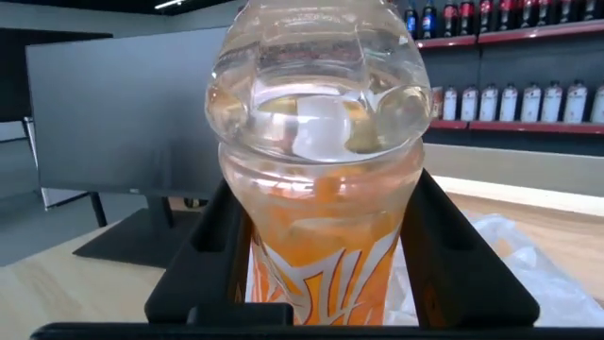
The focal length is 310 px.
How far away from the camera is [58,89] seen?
629 mm

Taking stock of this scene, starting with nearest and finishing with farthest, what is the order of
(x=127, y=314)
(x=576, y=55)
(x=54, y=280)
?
(x=127, y=314) < (x=54, y=280) < (x=576, y=55)

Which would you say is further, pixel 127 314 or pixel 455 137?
pixel 455 137

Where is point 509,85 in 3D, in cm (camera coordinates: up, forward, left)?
(42.9, 156.9, -107.1)

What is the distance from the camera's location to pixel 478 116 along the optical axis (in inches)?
65.65

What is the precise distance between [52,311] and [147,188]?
233 millimetres

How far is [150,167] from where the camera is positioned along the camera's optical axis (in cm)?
58.5

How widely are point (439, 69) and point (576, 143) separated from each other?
78.1cm

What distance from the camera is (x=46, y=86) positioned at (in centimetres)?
63.6

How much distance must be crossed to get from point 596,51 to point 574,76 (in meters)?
0.126

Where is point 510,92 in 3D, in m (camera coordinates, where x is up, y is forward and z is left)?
(0.392, 1.555, -1.067)

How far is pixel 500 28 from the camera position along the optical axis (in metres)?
1.501

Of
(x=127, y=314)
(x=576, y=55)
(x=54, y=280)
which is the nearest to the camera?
(x=127, y=314)

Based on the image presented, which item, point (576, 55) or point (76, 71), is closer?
point (76, 71)

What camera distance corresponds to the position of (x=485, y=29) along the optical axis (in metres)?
1.538

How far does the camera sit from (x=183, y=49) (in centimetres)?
52.0

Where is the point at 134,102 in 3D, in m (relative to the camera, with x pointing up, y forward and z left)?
(0.125, 0.579, 0.309)

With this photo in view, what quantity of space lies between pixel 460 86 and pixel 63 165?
1929 mm

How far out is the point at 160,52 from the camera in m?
0.538

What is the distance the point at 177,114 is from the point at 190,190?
0.440 feet

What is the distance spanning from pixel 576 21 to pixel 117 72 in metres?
1.843

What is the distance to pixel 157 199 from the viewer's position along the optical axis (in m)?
0.650

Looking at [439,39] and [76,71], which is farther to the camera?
[439,39]
